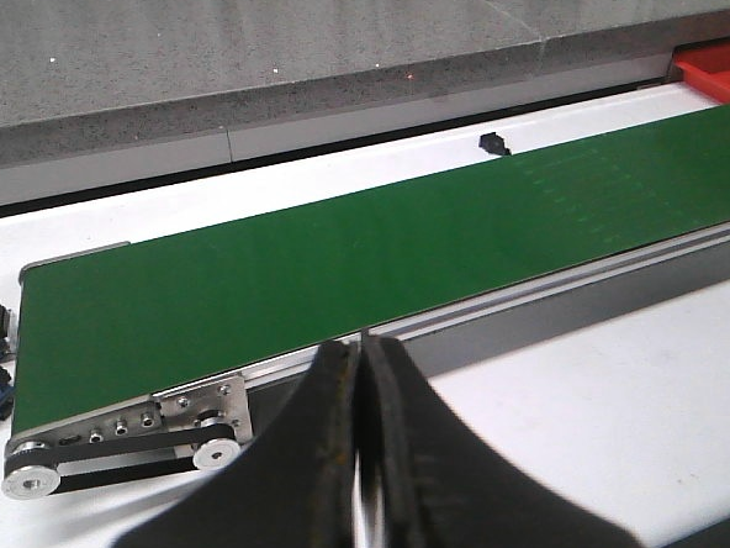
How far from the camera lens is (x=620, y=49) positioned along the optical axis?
2.439 feet

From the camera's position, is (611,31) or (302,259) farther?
(611,31)

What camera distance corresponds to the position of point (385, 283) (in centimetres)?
42.8

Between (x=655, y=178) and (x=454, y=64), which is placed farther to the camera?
(x=454, y=64)

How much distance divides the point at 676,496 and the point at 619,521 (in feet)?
0.145

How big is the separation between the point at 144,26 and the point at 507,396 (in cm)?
62.9

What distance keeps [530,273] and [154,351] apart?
0.258 meters

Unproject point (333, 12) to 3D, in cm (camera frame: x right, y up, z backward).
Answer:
(-4.1, 33.8, -77.5)

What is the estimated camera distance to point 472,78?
0.696m

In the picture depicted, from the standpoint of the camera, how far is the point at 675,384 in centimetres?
44.9

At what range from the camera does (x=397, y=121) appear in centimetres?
71.2

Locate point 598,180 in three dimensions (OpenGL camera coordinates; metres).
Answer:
(0.201, 0.080, -0.525)

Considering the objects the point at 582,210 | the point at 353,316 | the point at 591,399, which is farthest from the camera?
the point at 582,210

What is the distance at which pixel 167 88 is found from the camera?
2.027 feet

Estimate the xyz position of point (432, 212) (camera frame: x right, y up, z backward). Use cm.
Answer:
(5.4, 4.9, -48.8)

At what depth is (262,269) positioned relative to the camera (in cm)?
44.1

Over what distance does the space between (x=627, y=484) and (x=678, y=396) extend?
0.087m

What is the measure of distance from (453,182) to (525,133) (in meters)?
0.249

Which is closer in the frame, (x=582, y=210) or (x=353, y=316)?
(x=353, y=316)

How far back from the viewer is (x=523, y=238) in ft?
1.508

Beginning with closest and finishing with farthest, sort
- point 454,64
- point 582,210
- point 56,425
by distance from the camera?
point 56,425
point 582,210
point 454,64

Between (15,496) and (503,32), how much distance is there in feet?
2.154

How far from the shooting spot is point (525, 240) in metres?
0.460
